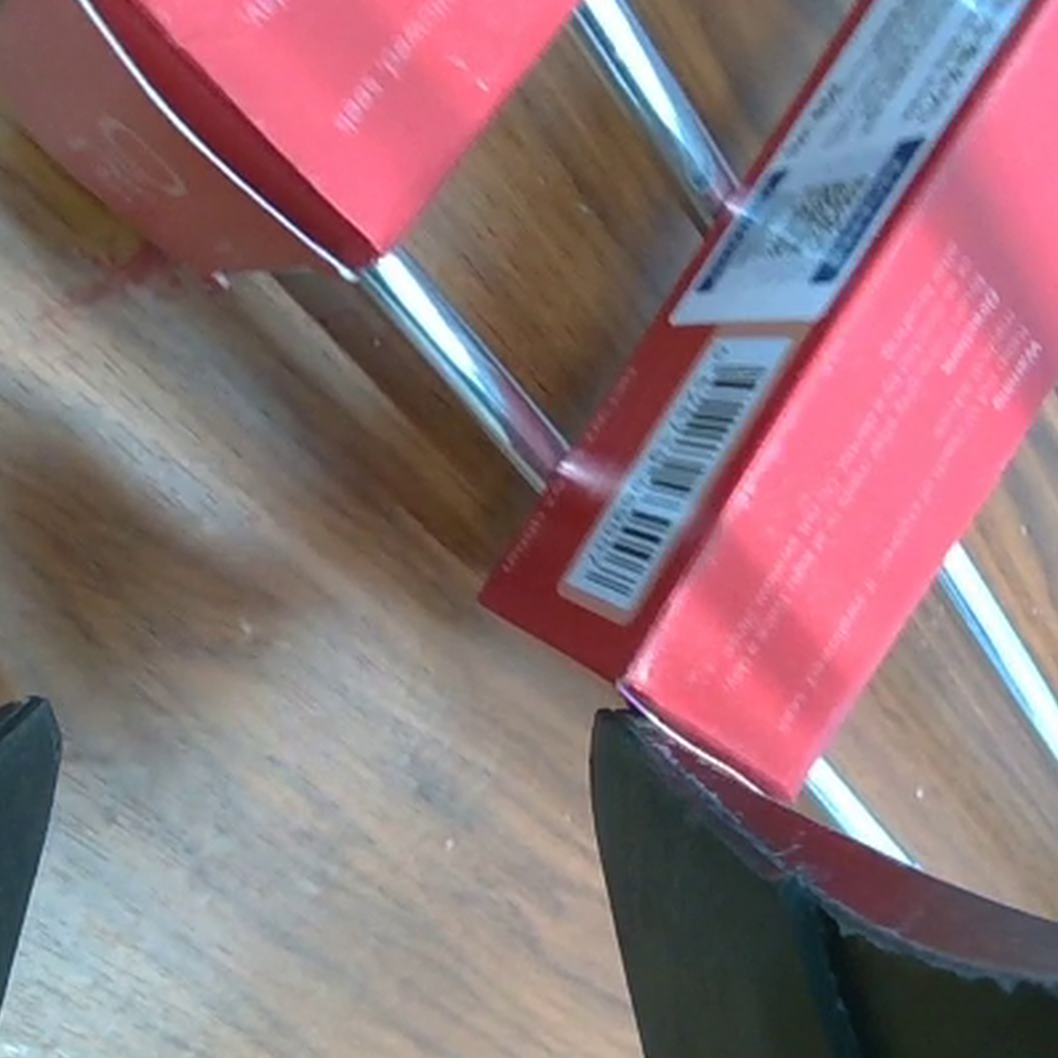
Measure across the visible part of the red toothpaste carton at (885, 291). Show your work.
True size ~ 5.4 cm
Edge pixels: (744, 201), (1045, 394)
Size in the image = sqrt((1045 - 744)**2 + (394 - 201)**2) = 358 px
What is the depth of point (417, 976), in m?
0.211
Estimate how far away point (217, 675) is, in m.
0.182
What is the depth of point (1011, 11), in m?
0.138
